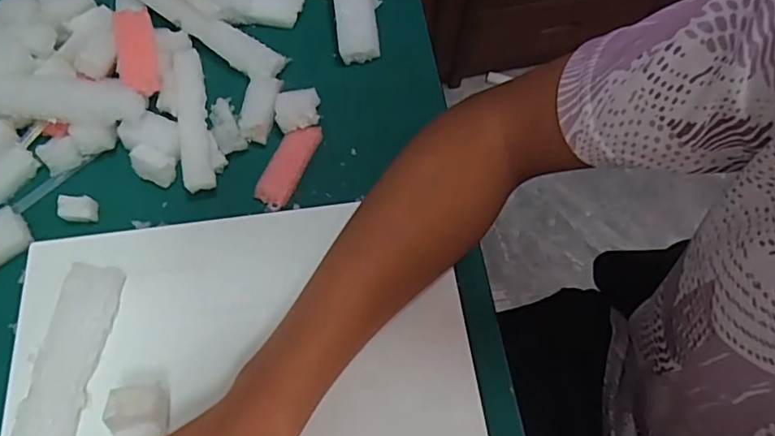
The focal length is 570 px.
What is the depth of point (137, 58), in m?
0.45
